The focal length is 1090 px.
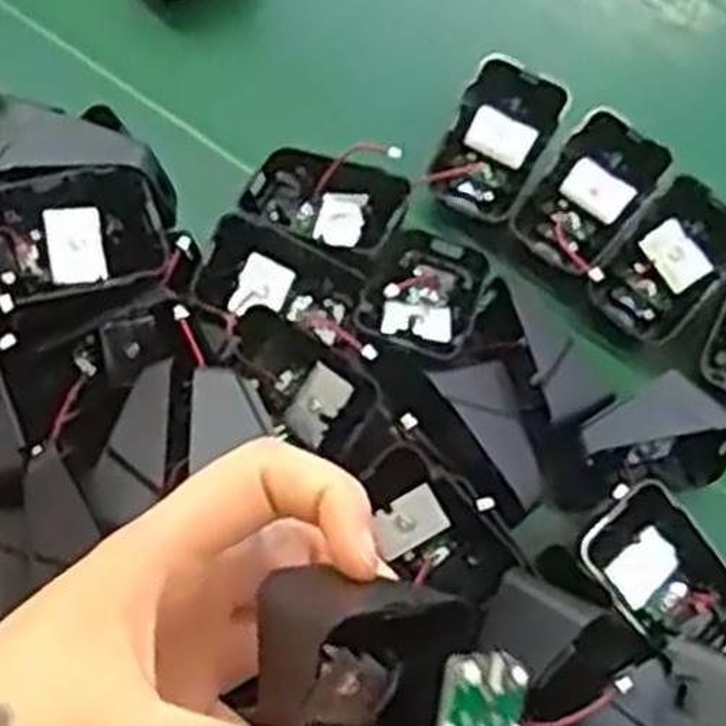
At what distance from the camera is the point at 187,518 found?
264mm

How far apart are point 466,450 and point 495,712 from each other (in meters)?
0.20

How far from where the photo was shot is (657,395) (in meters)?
0.44

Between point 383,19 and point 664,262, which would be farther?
point 383,19

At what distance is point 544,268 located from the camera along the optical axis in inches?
19.69

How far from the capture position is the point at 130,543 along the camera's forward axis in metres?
0.27

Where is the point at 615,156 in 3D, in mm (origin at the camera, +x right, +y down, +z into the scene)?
(111, -91, 489)

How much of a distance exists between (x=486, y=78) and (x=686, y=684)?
10.72 inches

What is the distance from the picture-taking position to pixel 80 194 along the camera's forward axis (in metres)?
0.40

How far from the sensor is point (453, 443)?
0.45 meters

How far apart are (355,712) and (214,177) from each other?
0.34 metres

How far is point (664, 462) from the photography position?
0.46 meters

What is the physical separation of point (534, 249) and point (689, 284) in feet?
0.22

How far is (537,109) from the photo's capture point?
0.50 m

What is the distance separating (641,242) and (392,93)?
16.0 centimetres

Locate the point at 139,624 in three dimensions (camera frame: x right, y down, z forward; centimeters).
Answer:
(-5.3, 6.2, 25.5)

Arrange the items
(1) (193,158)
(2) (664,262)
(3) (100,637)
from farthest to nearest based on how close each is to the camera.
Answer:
(1) (193,158) > (2) (664,262) > (3) (100,637)

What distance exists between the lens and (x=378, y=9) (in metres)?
0.56

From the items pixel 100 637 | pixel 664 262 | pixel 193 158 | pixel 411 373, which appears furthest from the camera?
pixel 193 158

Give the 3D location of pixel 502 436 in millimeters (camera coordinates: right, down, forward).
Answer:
(53, 28, 419)

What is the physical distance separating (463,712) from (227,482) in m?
0.08

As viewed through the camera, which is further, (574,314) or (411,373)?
(574,314)

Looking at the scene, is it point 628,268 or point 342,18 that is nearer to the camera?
point 628,268
